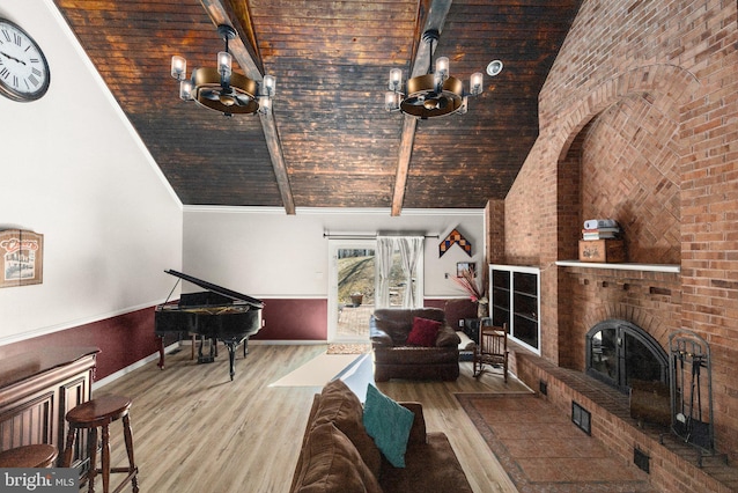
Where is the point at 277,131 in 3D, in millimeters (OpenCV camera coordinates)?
(-1310, -1639, 5151)

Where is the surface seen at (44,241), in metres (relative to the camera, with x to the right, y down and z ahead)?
(-3.29, -0.05, 3.66)

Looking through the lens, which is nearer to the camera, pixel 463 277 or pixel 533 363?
pixel 533 363

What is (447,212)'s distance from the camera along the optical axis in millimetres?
6864

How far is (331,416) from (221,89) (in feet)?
8.75

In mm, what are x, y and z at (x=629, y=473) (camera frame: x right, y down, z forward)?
(2052, 1789, 2841)

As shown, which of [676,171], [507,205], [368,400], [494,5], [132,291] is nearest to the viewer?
[368,400]

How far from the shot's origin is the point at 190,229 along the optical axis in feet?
22.2

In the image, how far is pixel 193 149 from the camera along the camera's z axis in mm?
5487

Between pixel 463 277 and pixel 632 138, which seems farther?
pixel 463 277

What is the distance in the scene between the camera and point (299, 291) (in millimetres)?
6877

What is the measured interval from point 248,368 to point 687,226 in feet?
17.6

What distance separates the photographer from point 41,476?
2.02m

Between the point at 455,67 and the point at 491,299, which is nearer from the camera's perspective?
the point at 455,67

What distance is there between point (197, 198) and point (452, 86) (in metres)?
5.20

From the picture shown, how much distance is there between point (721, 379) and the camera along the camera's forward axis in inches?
96.9

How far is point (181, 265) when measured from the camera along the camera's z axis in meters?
6.68

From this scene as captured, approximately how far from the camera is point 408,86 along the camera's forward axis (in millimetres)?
3061

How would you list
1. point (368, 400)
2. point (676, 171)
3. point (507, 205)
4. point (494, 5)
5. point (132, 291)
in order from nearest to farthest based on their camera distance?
1. point (368, 400)
2. point (676, 171)
3. point (494, 5)
4. point (132, 291)
5. point (507, 205)

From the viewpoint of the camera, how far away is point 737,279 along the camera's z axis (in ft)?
7.64

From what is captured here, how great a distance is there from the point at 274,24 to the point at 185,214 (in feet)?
13.3

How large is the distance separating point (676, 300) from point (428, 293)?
168 inches

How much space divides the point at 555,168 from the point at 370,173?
2.74 metres
